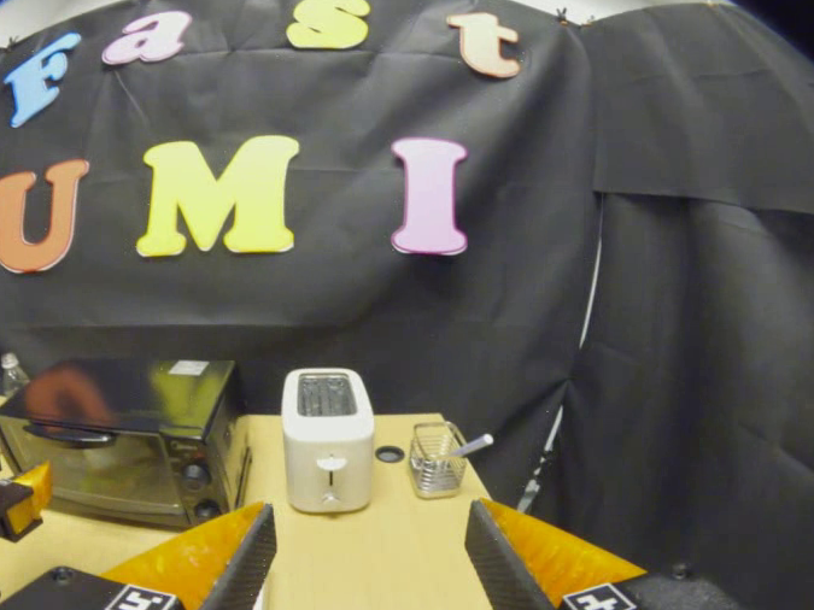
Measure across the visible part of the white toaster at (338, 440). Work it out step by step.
Actual span ~ 12.0 cm
Endpoints: (285, 440), (373, 440)
Span in pixels = 373 - 285 = 88 px
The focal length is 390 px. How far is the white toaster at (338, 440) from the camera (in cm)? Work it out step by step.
Distance = focal length * actual span / span in pixels = 390 * 12.0 / 88 = 53.2 cm
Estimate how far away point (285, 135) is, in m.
0.689
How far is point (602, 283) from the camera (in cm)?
79.2
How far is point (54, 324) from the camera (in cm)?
70.4
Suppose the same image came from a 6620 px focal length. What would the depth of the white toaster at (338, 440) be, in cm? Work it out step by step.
Distance = focal length * actual span / span in pixels = 6620 * 12.0 / 88 = 902.7 cm
